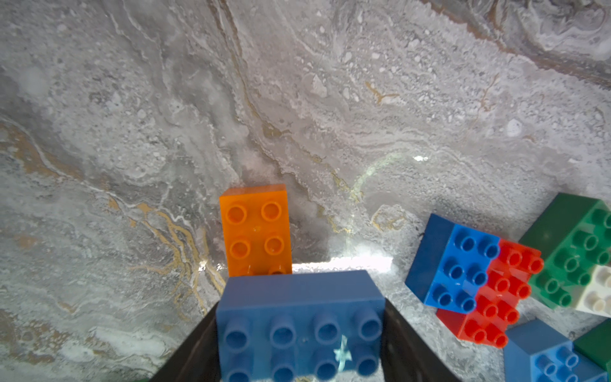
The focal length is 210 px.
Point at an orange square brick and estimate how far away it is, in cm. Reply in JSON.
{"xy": [253, 207], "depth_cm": 10.1}
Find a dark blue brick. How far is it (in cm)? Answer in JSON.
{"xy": [539, 357], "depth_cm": 14.4}
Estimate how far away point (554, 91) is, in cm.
13.2
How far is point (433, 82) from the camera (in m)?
0.12
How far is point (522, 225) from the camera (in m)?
0.15
